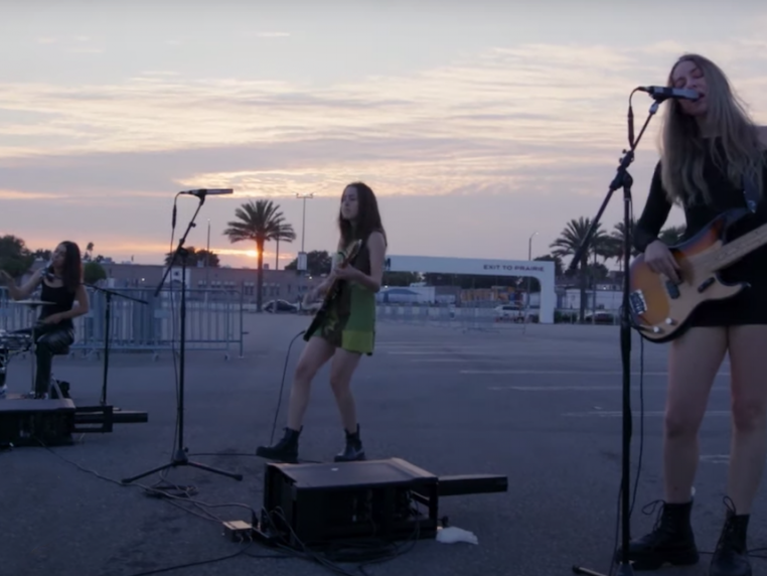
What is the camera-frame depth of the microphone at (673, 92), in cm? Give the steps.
Edge pixels: (636, 89), (703, 95)
True size across the line of sight ≈ 27.5 cm
Size in the image = √((703 − 636)² + (95 − 89)²) = 67 px
Focal length ≈ 1010 px
Distance = focal length × true size ÷ size in the image = 1010 × 27.5 ÷ 67 = 414.6 cm
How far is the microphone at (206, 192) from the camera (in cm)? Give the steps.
Edge pixels: (179, 192), (233, 192)
True size across the line of sight ≈ 37.8 cm
Size in the image = 233 − 179 = 54 px
Distance = focal length × true size ÷ size in the image = 1010 × 37.8 ÷ 54 = 707.0 cm
